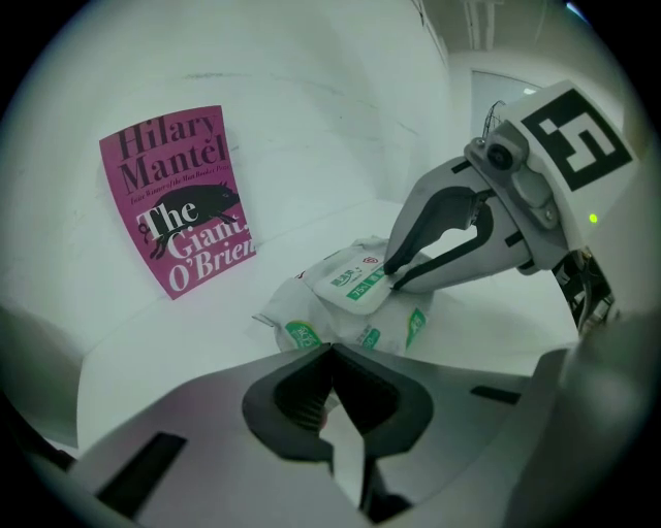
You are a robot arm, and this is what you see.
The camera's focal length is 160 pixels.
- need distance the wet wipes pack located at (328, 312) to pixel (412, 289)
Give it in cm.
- approx. 7.2 centimeters
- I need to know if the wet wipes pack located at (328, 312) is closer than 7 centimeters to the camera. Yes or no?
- no
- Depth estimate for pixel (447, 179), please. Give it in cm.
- approx. 9.5 centimeters
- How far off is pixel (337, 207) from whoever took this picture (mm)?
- approx. 426 millimeters
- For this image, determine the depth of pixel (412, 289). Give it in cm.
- approx. 11.5 centimeters
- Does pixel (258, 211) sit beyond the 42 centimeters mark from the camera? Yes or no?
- no
